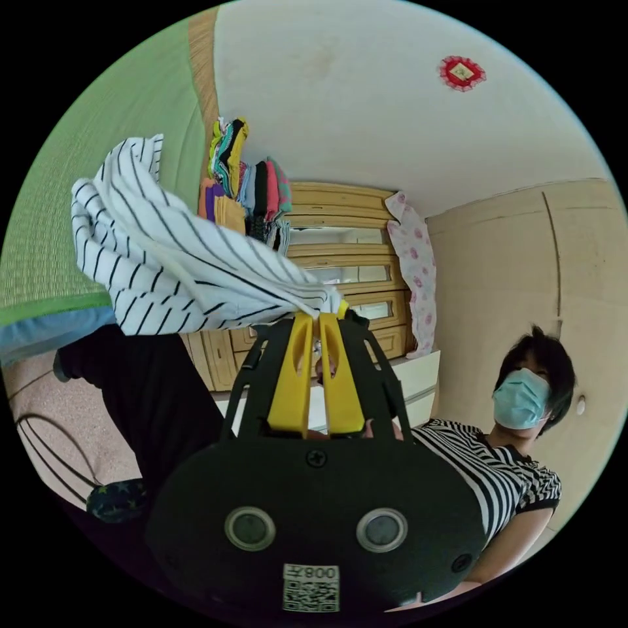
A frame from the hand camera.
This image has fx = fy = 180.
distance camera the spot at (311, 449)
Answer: Roughly 5 cm from the viewpoint.
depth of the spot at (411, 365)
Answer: 168 cm, roughly.
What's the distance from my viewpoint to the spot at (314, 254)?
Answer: It's about 129 cm away.
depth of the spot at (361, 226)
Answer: The depth is 137 cm.
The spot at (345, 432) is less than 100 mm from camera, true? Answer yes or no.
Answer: Yes.
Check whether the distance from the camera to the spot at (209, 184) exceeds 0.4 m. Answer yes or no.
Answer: Yes.
